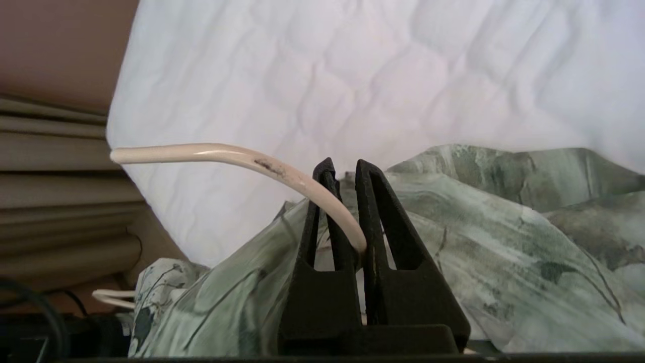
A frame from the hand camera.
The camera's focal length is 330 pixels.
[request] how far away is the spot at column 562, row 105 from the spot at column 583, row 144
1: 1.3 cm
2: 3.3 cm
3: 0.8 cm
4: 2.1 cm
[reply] 2
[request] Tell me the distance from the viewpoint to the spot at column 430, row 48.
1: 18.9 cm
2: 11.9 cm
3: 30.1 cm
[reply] 3
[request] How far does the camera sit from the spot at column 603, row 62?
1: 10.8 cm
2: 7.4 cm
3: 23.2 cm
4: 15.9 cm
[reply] 3
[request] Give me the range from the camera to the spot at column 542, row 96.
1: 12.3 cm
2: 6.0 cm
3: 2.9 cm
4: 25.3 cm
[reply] 4
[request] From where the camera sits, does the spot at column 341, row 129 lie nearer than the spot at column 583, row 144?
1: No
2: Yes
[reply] 1
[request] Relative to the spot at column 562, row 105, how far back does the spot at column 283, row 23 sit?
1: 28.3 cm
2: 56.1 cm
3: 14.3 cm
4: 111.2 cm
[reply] 3
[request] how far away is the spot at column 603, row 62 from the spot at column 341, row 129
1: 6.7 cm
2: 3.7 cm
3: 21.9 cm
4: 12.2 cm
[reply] 3
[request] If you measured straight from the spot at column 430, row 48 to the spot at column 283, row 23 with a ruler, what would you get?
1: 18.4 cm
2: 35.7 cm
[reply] 1
